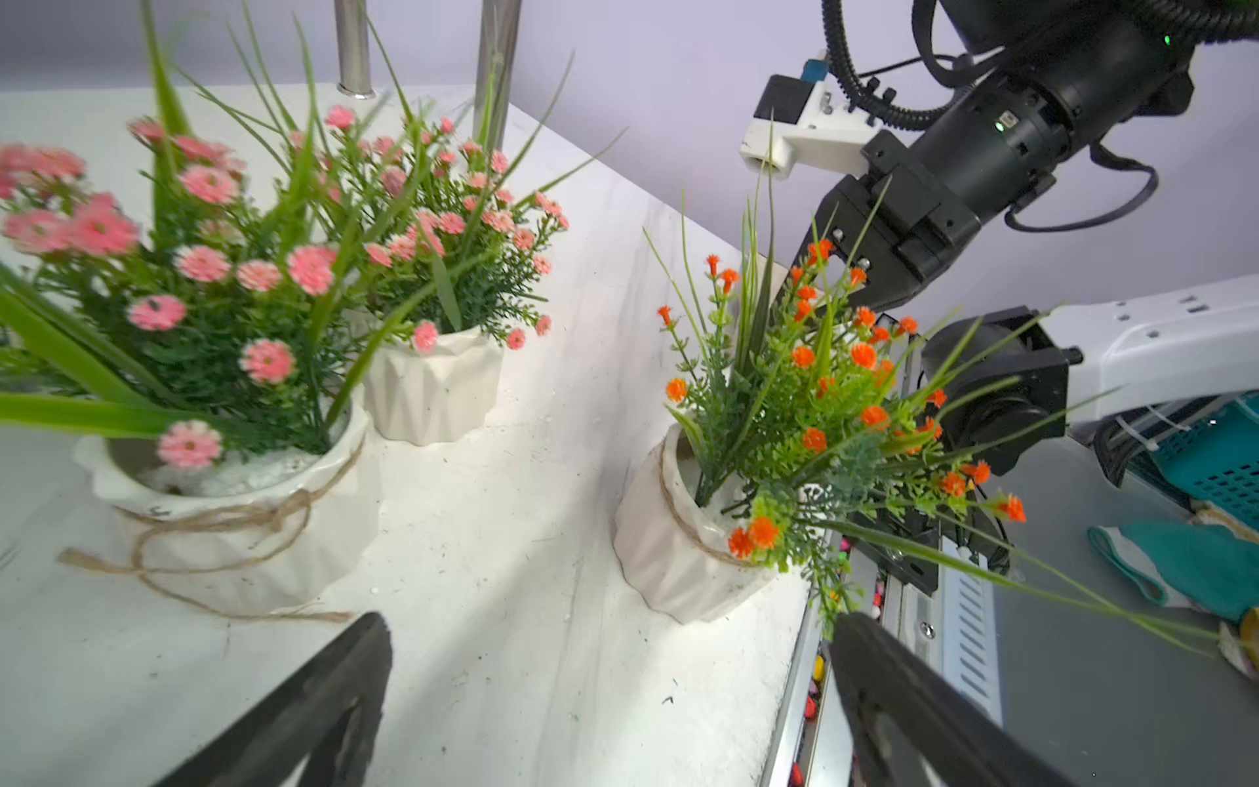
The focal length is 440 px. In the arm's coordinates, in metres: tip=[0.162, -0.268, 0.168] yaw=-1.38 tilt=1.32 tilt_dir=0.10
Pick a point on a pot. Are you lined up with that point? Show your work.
Pot: at (692, 580)
Where the gripper would land if lowered vertically: (514, 773)
Gap right in the image ≈ 0.072 m
Gap up in the image ≈ 0.068 m
Image right, in the arm's axes = (cos(yaw), sin(yaw)) = (cos(-1.38), sin(-1.38)) = (0.190, -0.982)
Image up, in the arm's axes = (-sin(yaw), cos(yaw)) = (0.982, 0.190)
Move = gap right × image right + gap up × image up = 0.072 × (0.190, -0.982) + 0.068 × (0.982, 0.190) = (0.080, -0.058) m
Target = tip + move = (0.162, -0.268) + (0.080, -0.058) = (0.242, -0.326) m
Length of the move = √(0.080² + (-0.058)²) = 0.099 m
Lined up (within 0.02 m)? 0.099 ≥ 0.02, so no
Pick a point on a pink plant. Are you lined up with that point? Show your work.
Pink plant: at (155, 313)
Where the gripper would land if lowered vertically: (514, 773)
Gap right in the image ≈ -0.123 m
Gap up in the image ≈ 0.056 m
Image right, in the arm's axes = (cos(yaw), sin(yaw)) = (cos(-1.38), sin(-1.38)) = (0.190, -0.982)
Image up, in the arm's axes = (-sin(yaw), cos(yaw)) = (0.982, 0.190)
Move = gap right × image right + gap up × image up = -0.123 × (0.190, -0.982) + 0.056 × (0.982, 0.190) = (0.032, 0.131) m
Target = tip + move = (0.162, -0.268) + (0.032, 0.131) = (0.194, -0.137) m
Length of the move = √(0.032² + 0.131²) = 0.135 m
Lined up (within 0.02 m)? 0.135 ≥ 0.02, so no
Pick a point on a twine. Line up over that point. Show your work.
Twine: at (238, 517)
Where the gripper would land if lowered vertically: (514, 773)
Gap right in the image ≈ -0.116 m
Gap up in the image ≈ 0.049 m
Image right, in the arm's axes = (cos(yaw), sin(yaw)) = (cos(-1.38), sin(-1.38)) = (0.190, -0.982)
Image up, in the arm's axes = (-sin(yaw), cos(yaw)) = (0.982, 0.190)
Move = gap right × image right + gap up × image up = -0.116 × (0.190, -0.982) + 0.049 × (0.982, 0.190) = (0.026, 0.123) m
Target = tip + move = (0.162, -0.268) + (0.026, 0.123) = (0.188, -0.145) m
Length of the move = √(0.026² + 0.123²) = 0.126 m
Already lined up (within 0.02 m)? 0.126 ≥ 0.02, so no
